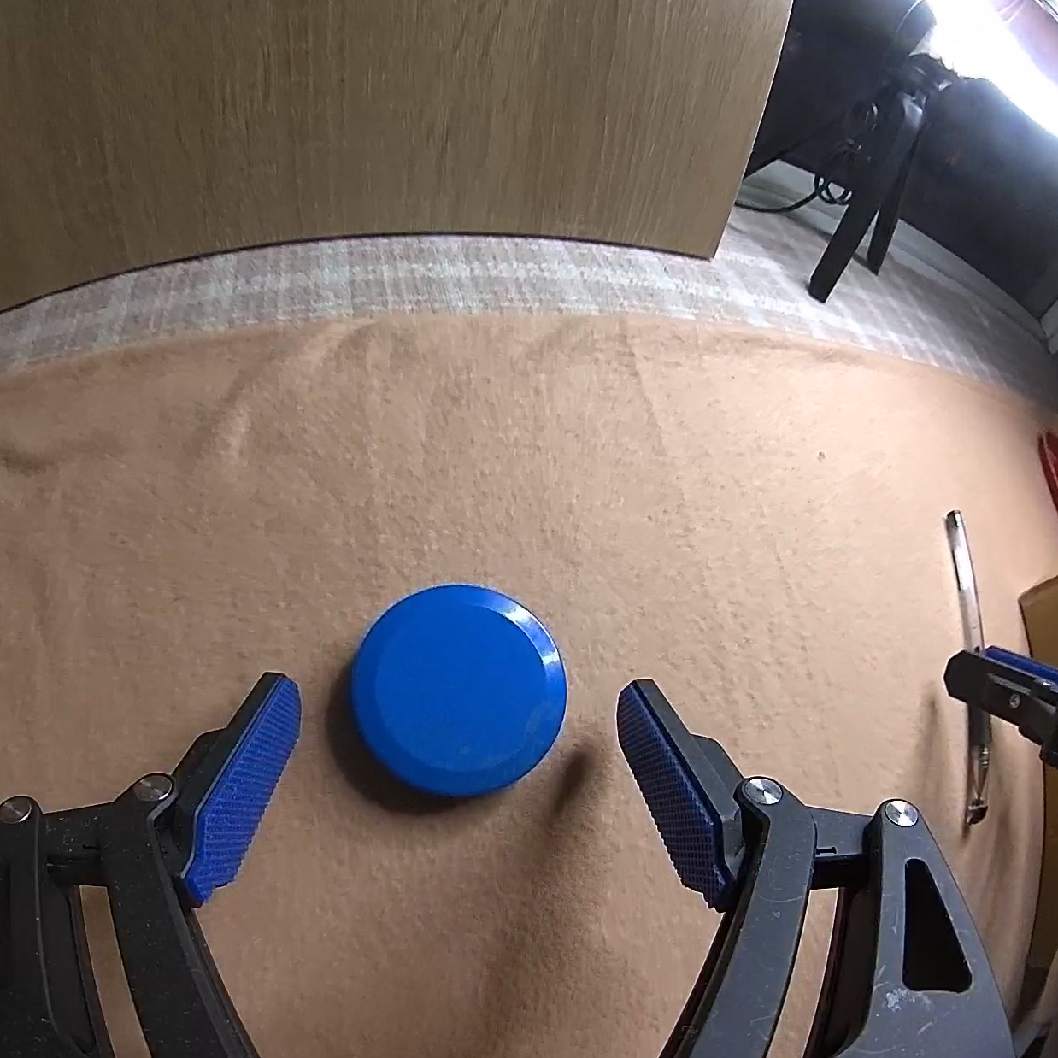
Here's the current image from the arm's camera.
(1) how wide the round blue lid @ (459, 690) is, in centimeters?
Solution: 5.0 centimeters
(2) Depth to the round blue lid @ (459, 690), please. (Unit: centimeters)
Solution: 11.4 centimeters
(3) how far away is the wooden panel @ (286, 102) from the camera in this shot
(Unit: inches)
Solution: 5.4 inches
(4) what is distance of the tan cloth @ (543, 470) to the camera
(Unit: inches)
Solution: 6.1 inches
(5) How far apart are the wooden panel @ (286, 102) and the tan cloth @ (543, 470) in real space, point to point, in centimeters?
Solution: 16.8 centimeters
